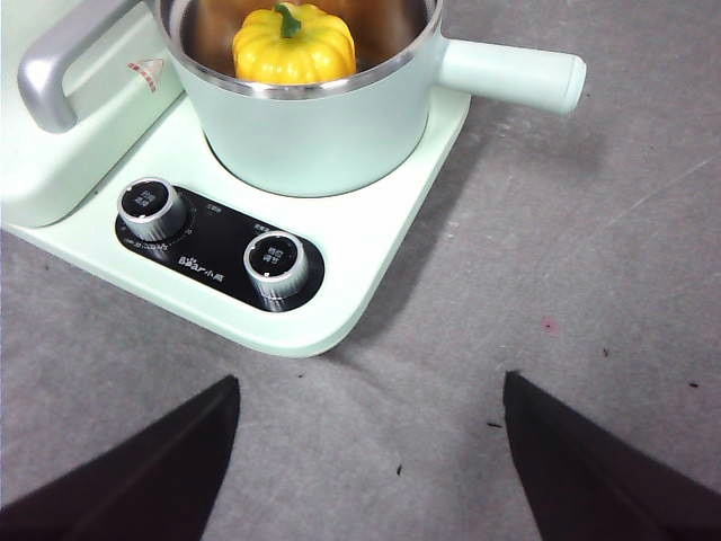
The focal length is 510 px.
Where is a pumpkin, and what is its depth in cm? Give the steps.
Pixel: (295, 45)
Endpoints: (233, 50), (351, 37)
Apparent size = sqrt((351 - 233)**2 + (50 - 37)**2) = 119 px
Physical size ~ 7.5 cm
Depth = focal length * physical size / apparent size = 510 * 7.5 / 119 = 32.1 cm
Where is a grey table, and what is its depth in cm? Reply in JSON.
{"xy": [586, 283], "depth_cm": 34.8}
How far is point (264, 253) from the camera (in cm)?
27.7
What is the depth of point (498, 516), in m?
0.280
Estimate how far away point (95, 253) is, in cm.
30.0
